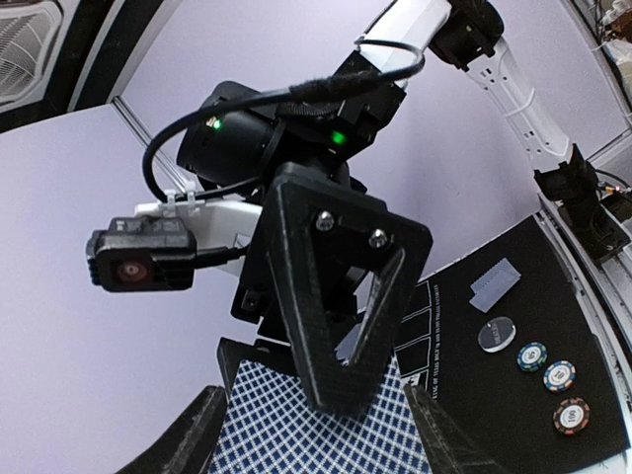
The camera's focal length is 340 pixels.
### Quick one: depth of the deck @ (296,425)?
roughly 8.8 cm

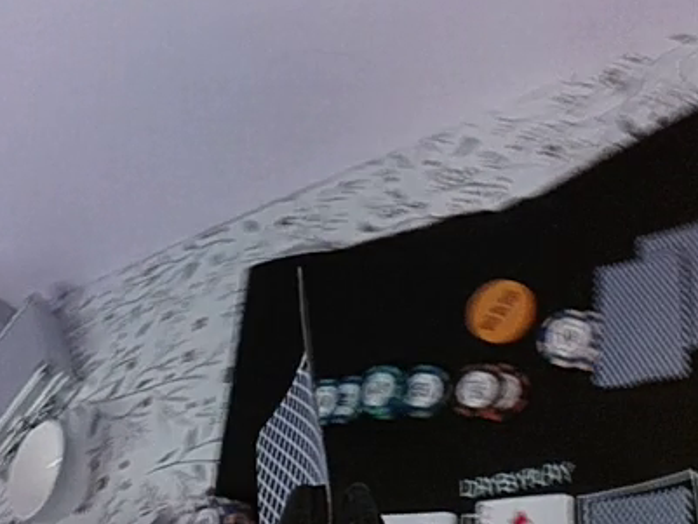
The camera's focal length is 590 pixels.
### Quick one: depth of the white bowl @ (33,469)?
roughly 59.5 cm

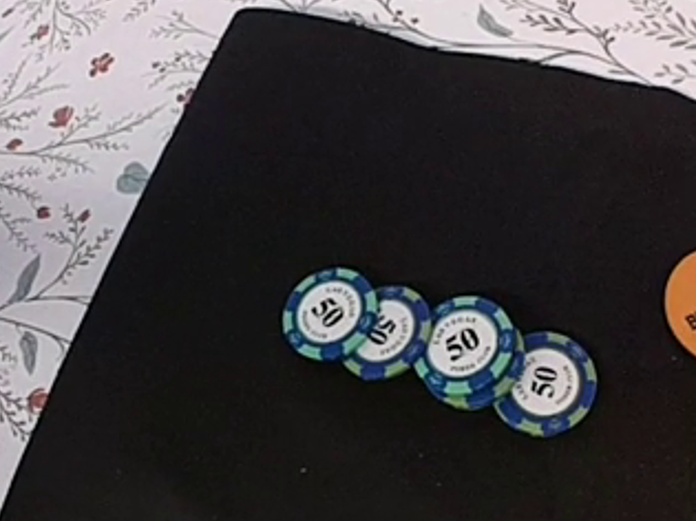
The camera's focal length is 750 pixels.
### Quick one: depth of the black mat @ (252,186)?
roughly 33.4 cm

